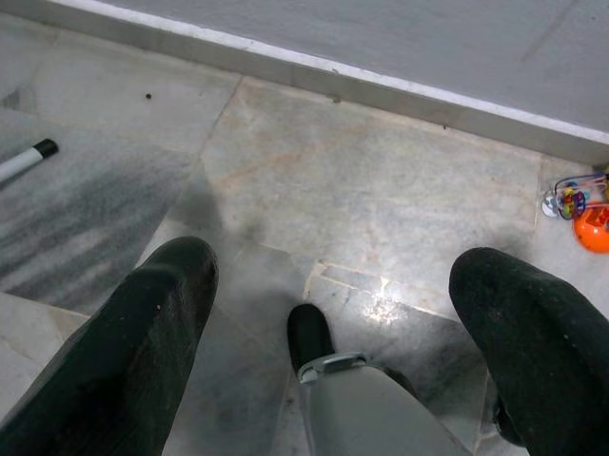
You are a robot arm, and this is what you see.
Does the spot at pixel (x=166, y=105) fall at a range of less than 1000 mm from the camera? yes
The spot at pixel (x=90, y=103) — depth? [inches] 28.5 in
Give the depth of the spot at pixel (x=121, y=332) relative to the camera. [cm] 6.1 cm
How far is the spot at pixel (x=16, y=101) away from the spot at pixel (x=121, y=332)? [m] 0.880 m
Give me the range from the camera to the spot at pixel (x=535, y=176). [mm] 693 mm
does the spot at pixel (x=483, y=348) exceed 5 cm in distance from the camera yes
